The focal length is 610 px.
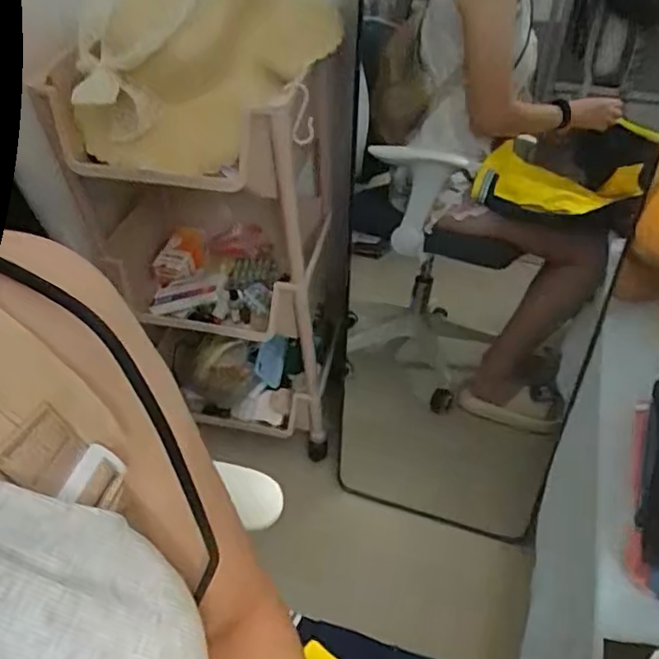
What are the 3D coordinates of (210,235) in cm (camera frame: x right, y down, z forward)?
(-24.2, -19.2, 124.5)

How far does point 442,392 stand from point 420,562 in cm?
58.2

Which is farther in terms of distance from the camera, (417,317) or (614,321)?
(417,317)

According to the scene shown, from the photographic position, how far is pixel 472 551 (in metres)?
1.211

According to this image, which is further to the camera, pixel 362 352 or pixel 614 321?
pixel 362 352

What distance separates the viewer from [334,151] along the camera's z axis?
101.6 centimetres

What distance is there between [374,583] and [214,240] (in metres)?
0.780

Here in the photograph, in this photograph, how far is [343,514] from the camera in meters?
1.300

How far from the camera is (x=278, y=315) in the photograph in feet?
3.442

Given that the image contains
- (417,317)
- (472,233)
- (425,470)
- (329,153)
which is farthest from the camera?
(417,317)

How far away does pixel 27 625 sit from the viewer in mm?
203

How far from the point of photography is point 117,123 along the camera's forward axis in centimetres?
82.3

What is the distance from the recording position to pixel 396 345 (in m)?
2.017

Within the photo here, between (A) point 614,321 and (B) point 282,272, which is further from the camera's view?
(B) point 282,272

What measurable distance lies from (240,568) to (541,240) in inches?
52.69

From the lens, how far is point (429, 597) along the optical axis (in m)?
1.236

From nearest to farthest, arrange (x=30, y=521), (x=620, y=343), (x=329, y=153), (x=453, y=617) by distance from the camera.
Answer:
(x=30, y=521) < (x=620, y=343) < (x=329, y=153) < (x=453, y=617)

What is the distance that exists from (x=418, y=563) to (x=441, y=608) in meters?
0.094

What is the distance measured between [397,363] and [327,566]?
76.5cm

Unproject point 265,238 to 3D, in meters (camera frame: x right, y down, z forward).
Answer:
(-0.127, -0.182, 1.223)

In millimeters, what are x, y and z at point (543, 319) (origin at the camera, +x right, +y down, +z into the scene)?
(587, -28, 1683)

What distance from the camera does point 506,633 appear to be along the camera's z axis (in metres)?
1.176

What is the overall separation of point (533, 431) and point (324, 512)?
649 mm
